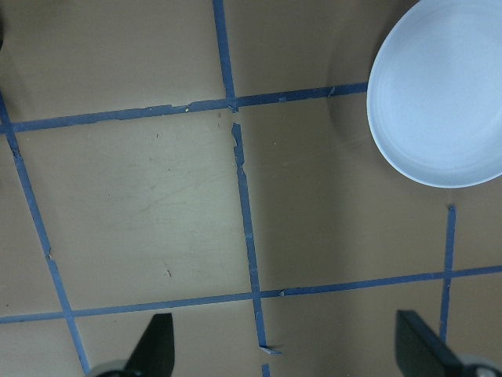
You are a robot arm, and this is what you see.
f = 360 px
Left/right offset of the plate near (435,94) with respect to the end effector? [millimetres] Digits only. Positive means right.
+180
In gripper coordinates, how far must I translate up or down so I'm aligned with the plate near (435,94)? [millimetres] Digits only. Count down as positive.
-134
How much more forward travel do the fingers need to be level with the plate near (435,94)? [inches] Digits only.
9.3
